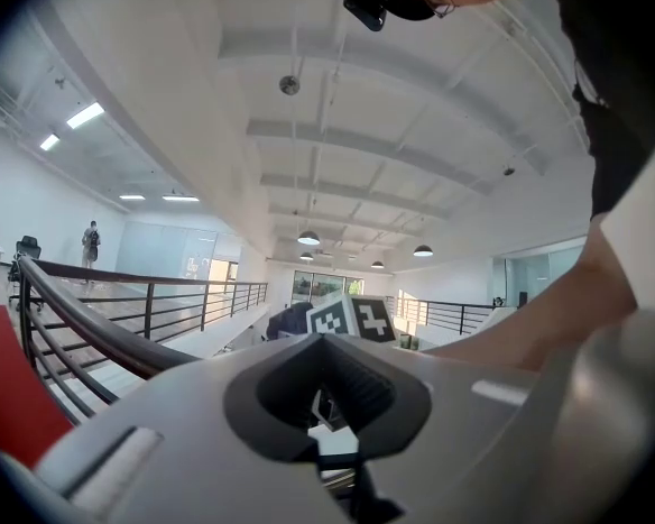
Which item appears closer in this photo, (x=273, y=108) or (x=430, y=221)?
(x=273, y=108)

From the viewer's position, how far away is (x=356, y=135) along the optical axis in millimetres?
2392

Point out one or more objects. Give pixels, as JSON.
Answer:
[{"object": "bare forearm", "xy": [550, 315]}, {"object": "handrail", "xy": [91, 324]}]

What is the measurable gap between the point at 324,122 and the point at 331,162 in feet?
3.176

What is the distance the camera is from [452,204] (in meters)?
3.906

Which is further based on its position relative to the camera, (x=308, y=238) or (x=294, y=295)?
(x=294, y=295)

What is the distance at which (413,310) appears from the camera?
18.268ft

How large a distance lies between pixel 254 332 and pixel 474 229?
27.534 ft

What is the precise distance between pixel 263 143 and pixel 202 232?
10.705 feet

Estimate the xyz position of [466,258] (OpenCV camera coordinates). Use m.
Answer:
(3.573, -0.065, 3.739)

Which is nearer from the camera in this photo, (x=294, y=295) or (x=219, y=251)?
(x=219, y=251)

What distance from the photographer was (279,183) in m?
3.650

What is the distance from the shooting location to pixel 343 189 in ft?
12.594

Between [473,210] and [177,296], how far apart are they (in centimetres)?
594.2

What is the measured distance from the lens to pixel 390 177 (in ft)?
10.984

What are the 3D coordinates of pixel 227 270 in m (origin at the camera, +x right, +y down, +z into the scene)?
(-2.844, 0.269, 4.430)

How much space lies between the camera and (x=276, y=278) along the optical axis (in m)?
7.277

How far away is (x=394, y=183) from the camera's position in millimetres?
3525
